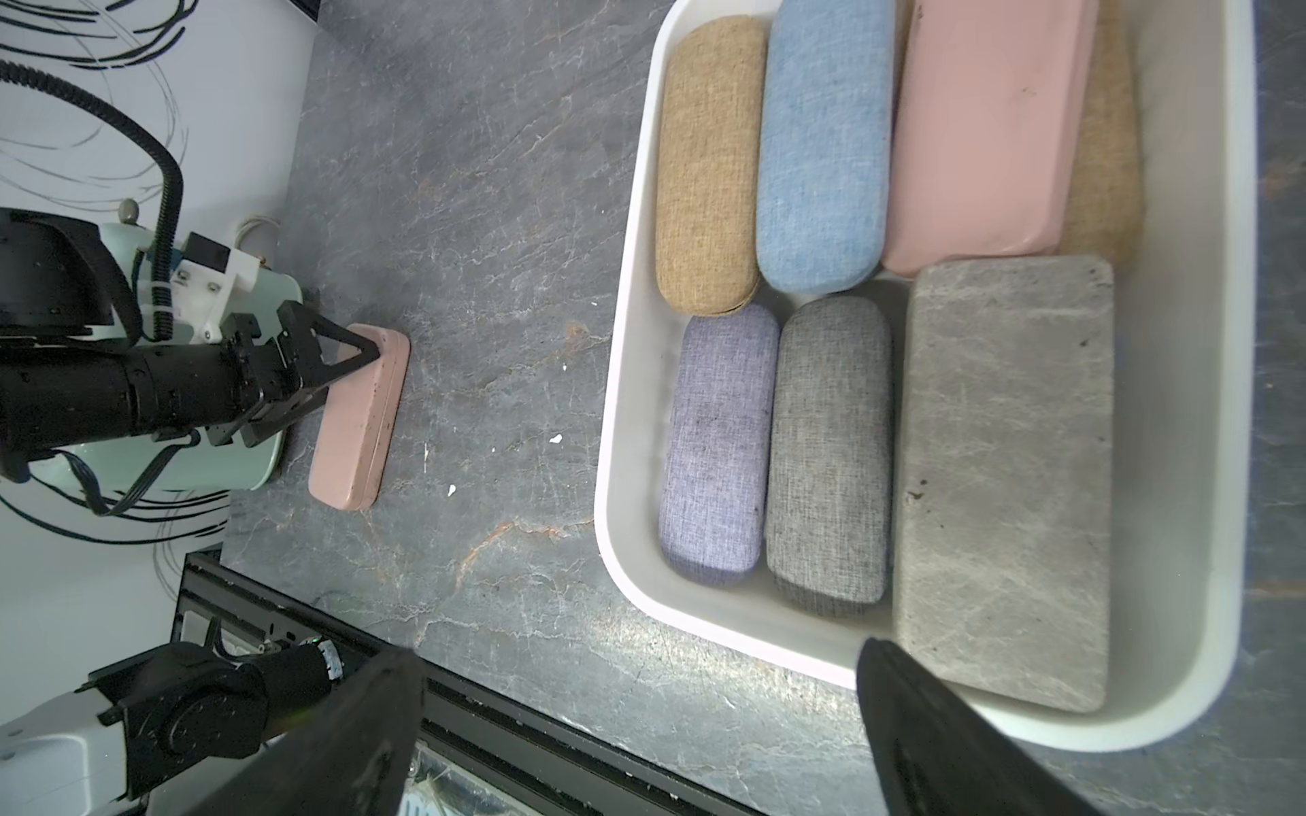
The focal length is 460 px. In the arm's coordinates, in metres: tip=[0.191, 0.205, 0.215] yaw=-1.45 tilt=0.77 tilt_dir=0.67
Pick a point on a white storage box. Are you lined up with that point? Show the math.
White storage box: at (620, 396)
Going straight down, the gripper lands at: (786, 563)
Gap right in the image ≈ -0.082 m
Gap up in the image ≈ 0.086 m
Image right, in the arm's axes = (cos(yaw), sin(yaw)) = (cos(-1.45), sin(-1.45)) = (0.121, -0.993)
Image up, in the arm's axes = (-sin(yaw), cos(yaw)) = (0.993, 0.121)
Move = gap right · image right + gap up · image up = -0.082 · (0.121, -0.993) + 0.086 · (0.993, 0.121) = (0.075, 0.092) m
New position = tip + move = (0.191, 0.205) + (0.075, 0.092) = (0.266, 0.297) m
Distance to move = √(0.075² + 0.092²) = 0.119 m
Lined up (within 0.02 m)? 0.119 ≥ 0.02, so no
